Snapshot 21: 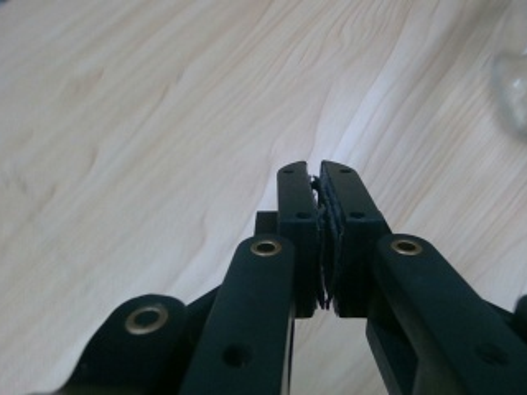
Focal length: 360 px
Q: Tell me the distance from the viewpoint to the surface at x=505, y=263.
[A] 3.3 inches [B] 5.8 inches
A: B
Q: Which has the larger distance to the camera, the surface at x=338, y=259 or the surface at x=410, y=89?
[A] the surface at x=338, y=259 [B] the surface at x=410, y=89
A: B
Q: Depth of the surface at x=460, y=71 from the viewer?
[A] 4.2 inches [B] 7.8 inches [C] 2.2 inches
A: B
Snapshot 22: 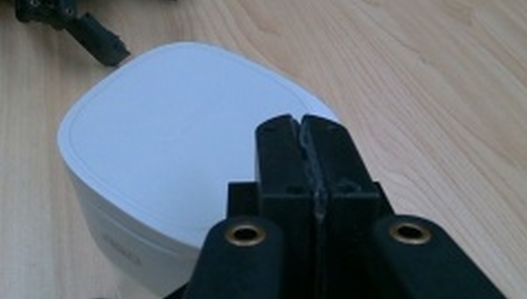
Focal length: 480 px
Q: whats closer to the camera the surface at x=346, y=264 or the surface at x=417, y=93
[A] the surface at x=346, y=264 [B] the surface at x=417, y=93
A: A
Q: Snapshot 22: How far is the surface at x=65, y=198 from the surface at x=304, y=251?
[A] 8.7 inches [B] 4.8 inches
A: A
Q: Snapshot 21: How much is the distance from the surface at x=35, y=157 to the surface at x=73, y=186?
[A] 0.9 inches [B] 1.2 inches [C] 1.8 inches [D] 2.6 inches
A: C
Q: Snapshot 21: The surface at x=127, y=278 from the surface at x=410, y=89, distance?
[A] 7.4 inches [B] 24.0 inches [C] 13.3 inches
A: A
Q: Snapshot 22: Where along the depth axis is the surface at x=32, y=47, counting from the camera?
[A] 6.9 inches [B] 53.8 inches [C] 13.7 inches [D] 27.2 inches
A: C
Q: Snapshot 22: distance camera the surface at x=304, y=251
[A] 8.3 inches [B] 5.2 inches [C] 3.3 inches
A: C
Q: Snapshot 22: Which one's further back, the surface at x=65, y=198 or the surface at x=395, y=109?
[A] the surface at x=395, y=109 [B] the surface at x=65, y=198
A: A
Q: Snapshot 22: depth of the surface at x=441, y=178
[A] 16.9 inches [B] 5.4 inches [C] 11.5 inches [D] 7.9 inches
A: C
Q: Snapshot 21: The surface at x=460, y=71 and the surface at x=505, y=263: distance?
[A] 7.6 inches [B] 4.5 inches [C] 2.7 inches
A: B
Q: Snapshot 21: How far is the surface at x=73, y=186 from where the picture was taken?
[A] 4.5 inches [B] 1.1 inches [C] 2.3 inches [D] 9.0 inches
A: D
